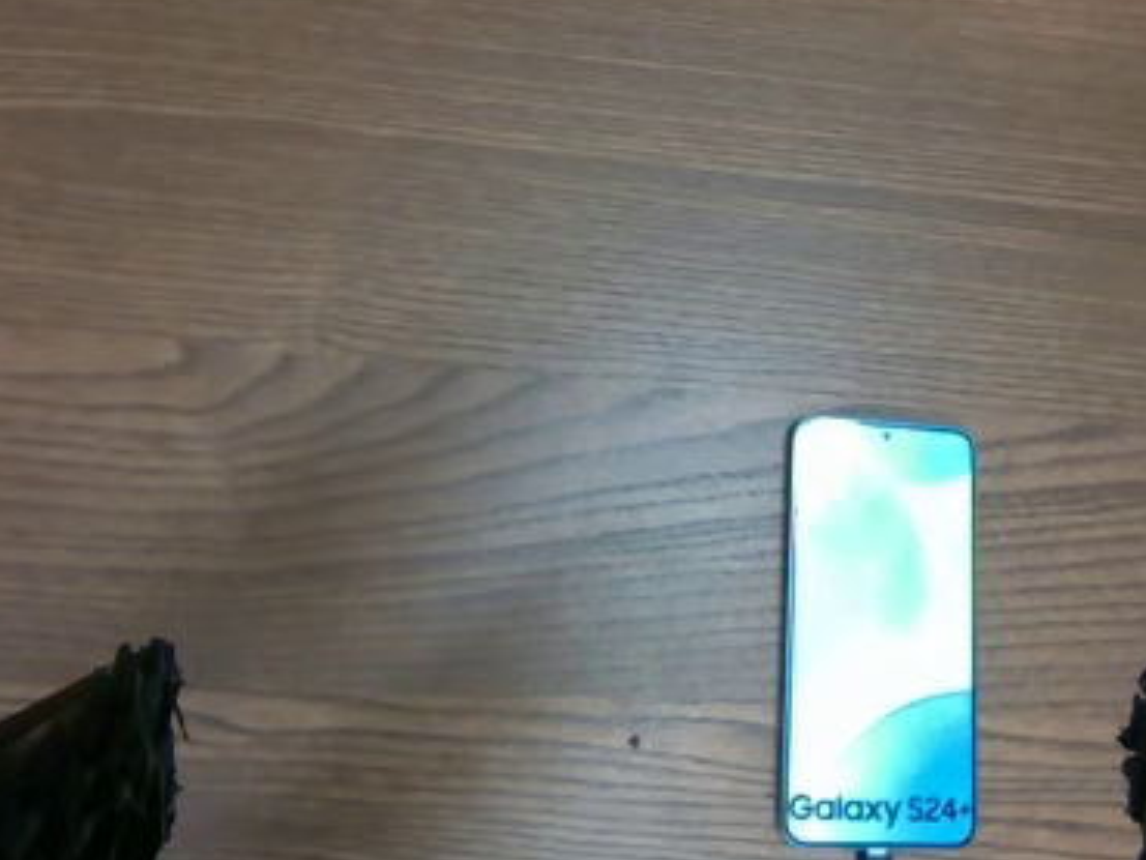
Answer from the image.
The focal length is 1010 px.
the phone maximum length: 157 millimeters
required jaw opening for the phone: 73 millimeters
